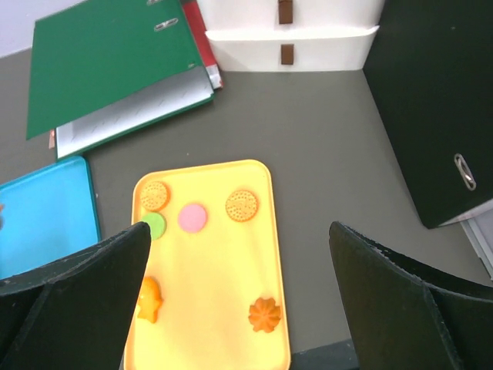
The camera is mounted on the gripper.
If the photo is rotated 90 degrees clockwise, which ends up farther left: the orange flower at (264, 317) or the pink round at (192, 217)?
the orange flower

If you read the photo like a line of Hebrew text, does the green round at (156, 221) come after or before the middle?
after

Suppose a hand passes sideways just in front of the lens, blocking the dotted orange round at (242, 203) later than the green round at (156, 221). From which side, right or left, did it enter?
left

